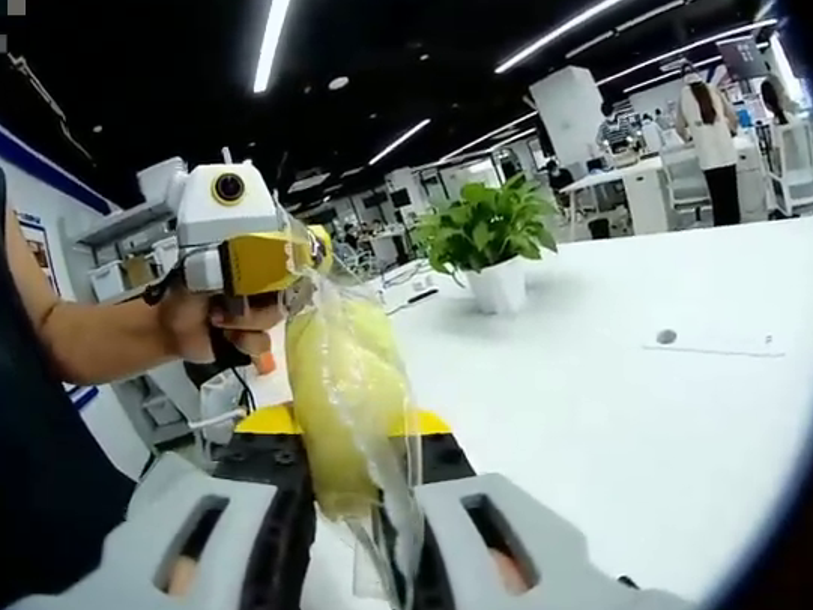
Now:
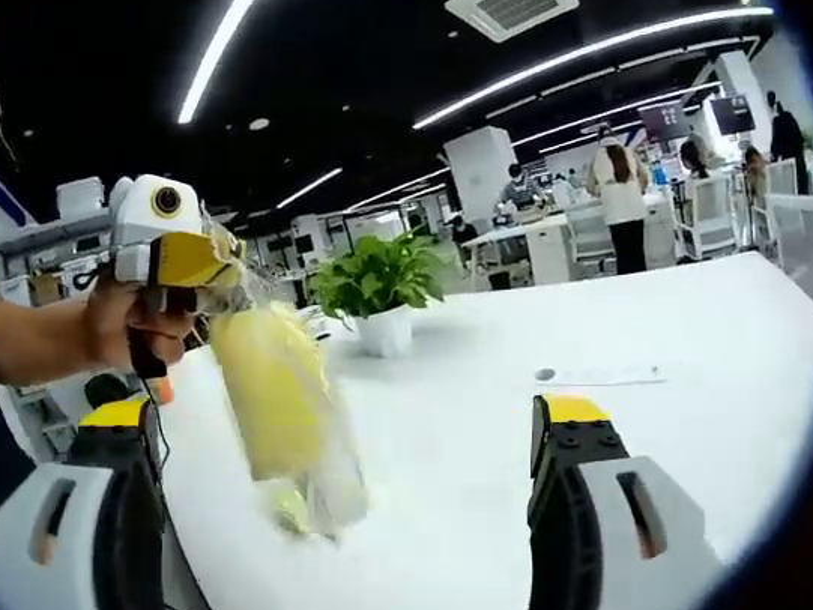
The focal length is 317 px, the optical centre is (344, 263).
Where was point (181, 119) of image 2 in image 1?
[255, 88]
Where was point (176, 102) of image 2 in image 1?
[247, 73]
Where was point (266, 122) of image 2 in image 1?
[346, 80]
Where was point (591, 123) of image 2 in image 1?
[670, 60]
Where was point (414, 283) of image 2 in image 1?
[526, 232]
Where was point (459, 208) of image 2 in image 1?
[552, 152]
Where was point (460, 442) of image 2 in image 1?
[581, 415]
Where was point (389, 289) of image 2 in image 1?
[502, 239]
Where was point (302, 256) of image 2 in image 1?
[400, 210]
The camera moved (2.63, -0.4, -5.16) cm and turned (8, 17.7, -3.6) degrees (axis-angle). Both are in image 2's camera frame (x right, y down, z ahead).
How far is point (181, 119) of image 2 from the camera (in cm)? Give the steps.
In image 1: (255, 88)
Lens distortion: too large to triangulate
Depth by eye ≈ 258.6 cm
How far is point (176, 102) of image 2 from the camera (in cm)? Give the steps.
In image 1: (247, 73)
Lens distortion: too large to triangulate
Depth by eye ≈ 244.8 cm
